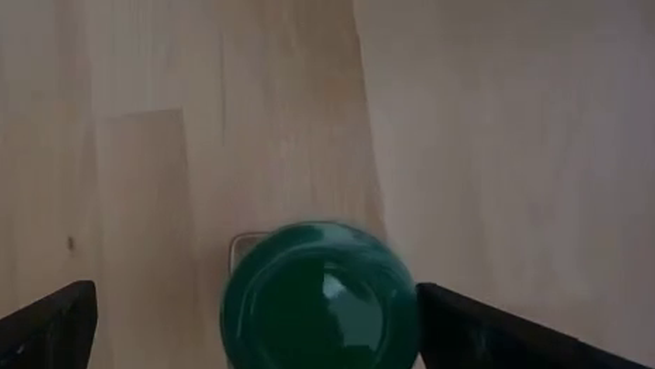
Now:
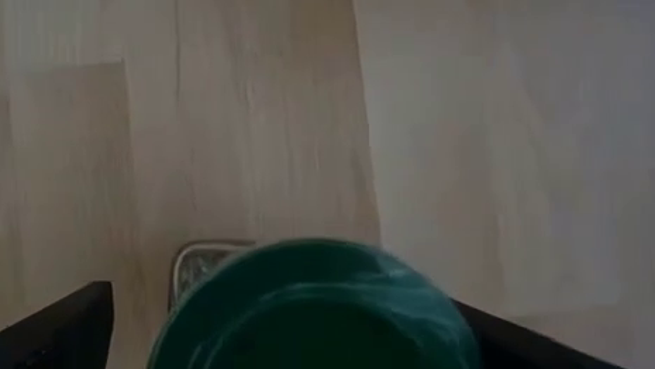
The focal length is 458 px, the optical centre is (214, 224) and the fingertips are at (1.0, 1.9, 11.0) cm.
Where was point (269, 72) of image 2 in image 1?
[295, 113]
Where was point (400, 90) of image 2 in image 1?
[402, 123]
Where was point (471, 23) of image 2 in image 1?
[461, 67]
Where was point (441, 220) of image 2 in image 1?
[439, 224]
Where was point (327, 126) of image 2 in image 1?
[342, 151]
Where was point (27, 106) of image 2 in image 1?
[107, 143]
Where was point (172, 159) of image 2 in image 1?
[220, 178]
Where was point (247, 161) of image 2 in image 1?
[278, 177]
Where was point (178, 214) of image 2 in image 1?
[226, 217]
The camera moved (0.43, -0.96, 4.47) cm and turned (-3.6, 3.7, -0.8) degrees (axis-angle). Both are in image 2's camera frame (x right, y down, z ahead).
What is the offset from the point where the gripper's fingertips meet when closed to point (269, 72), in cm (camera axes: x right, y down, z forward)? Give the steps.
Same point in image 1: (295, 113)
Lens distortion: small
Corrected for the turn = (295, 113) rotated by (3.6, -3.7, 0.8) degrees = (268, 84)
Parallax in y = 84 - 72 = 12 px
Pixels from centre = 84 - 224 = -140 px
Depth = (focal length × move down - pixels from centre × move ahead) / parallax = (458 × (-0.96) - (-140) × 4.47) / 12 = (-439.68 - (-625.8)) / 12 = 186.12 / 12 = 15.5 cm
Right of the camera = (x - centre x) × depth / focal length = (269 - 214) × 15.5 / 458 = 1.9 cm
Down from the camera = (y - centre y) × depth / focal length = (72 - 224) × 15.5 / 458 = -5.1 cm
Offset = (right, down, depth) - fingertips = (1.9, -5.1, 15.5) - (1.0, 1.9, 11.0) = (0.9, -7.0, 4.5) cm
Is that point where the fingertips would close? no
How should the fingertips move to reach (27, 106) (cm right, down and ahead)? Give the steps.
Same point in image 1: (107, 143)
Lens distortion: small
Corrected for the turn = (107, 143) rotated by (3.6, -3.7, 0.8) degrees = (75, 109)
Parallax in x = 75 - 27 = 48 px
Pixels from centre = 75 - 214 = -139 px
Depth = (focal length × move right - pixels from centre × move ahead) / parallax = (458 × 0.43 - (-139) × 4.47) / 48 = (196.94 - (-621.33)) / 48 = 818.27 / 48 = 17.0 cm
Right of the camera = (x - centre x) × depth / focal length = (27 - 214) × 17.0 / 458 = -6.9 cm
Down from the camera = (y - centre y) × depth / focal length = (106 - 224) × 17.0 / 458 = -4.4 cm
Offset = (right, down, depth) - fingertips = (-6.9, -4.4, 17.0) - (1.0, 1.9, 11.0) = (-7.9, -6.3, 6.0) cm
Is that point where the fingertips would close? no
